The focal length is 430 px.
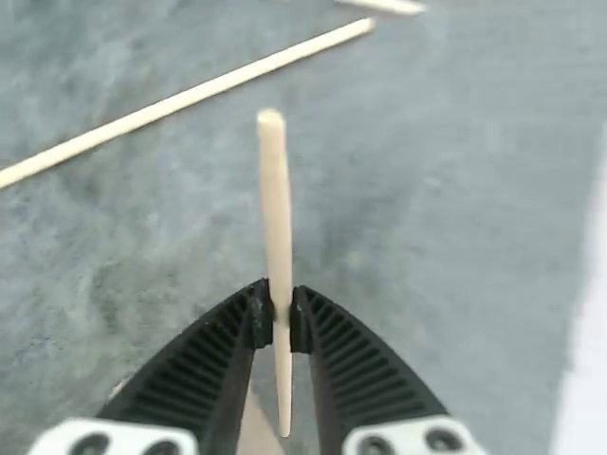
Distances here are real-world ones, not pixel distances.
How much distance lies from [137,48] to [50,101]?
39 mm

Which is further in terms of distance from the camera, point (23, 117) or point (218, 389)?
point (23, 117)

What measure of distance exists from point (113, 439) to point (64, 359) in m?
0.152

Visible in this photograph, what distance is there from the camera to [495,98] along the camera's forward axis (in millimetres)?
256

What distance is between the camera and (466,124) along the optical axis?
0.253 m

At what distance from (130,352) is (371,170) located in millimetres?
154

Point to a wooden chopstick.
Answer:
(274,204)

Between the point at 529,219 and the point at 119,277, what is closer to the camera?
the point at 119,277

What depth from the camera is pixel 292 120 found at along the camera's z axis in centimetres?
20.7

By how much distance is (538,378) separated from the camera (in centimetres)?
38.3

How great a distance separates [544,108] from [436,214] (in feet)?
0.331

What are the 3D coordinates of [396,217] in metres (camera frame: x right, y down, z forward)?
(0.050, -0.006, 0.254)

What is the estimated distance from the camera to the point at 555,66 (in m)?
0.269

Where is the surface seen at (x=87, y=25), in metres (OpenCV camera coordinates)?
(-0.084, -0.076, 0.160)

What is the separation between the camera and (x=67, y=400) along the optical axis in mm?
203

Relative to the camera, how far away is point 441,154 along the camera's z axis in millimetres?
253

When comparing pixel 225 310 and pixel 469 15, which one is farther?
pixel 469 15

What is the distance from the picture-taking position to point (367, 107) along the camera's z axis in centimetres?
22.2
